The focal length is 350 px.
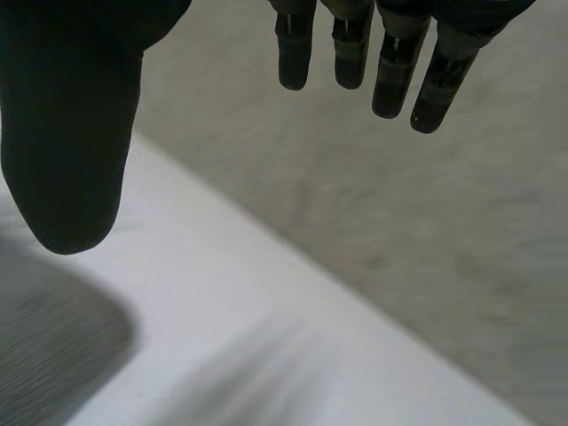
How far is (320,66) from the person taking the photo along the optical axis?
0.65m

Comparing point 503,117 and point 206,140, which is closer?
point 503,117

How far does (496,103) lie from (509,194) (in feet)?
0.46

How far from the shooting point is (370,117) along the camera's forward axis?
0.62 metres

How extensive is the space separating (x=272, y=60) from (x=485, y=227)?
493mm

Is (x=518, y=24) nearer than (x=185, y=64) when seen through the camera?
Yes

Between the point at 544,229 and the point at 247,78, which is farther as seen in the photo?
the point at 247,78

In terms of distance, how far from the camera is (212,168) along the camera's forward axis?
80.2cm

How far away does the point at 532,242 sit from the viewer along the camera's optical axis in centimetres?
52.6

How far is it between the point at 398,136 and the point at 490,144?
13.9 centimetres

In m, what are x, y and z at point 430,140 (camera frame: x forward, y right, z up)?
(0.575, 0.248, 0.115)

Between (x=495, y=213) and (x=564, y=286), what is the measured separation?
0.14 m

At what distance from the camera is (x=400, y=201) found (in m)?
0.61

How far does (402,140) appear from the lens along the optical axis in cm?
59.7

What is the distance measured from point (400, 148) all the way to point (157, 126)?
0.59 metres

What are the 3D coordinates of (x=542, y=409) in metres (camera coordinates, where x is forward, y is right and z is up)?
(0.507, 0.382, -0.291)

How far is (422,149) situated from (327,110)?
186 millimetres

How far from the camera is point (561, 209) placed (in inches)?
19.81

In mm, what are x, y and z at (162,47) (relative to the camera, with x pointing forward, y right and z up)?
(832, -282, 390)

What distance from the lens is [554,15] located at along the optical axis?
47.8 cm

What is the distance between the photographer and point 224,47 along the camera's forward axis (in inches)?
29.33
